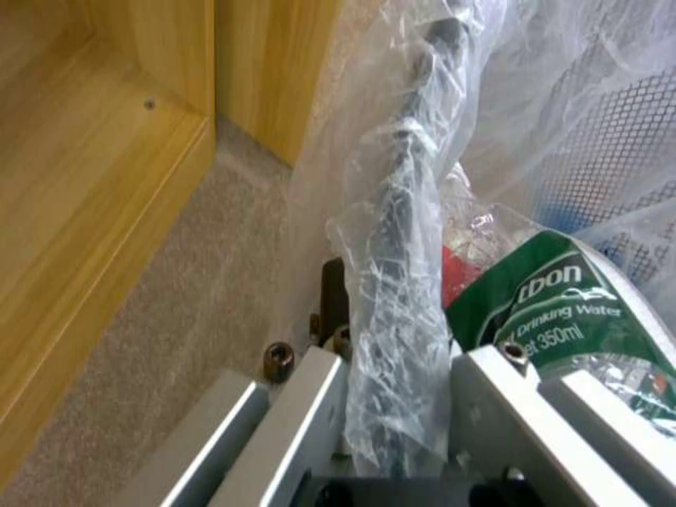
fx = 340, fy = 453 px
between the spot at column 65, row 258 and the spot at column 132, row 147 which is further from camera
It would be the spot at column 132, row 147.
What is the depth value of the spot at column 51, row 313 (mm)?
About 364 mm from the camera.
Estimate depth: the spot at column 175, row 174. (Unit: mm)
466 mm from the camera.
Please tell me the depth of the spot at column 48, row 197 as seen from the camera. (Unit: mm)
Around 397 mm.
the depth at the spot at column 139, row 127 (mm)?
Roughly 457 mm.
What's the distance to the spot at column 63, row 208 from the camera position (mm)?
Roughly 398 mm.
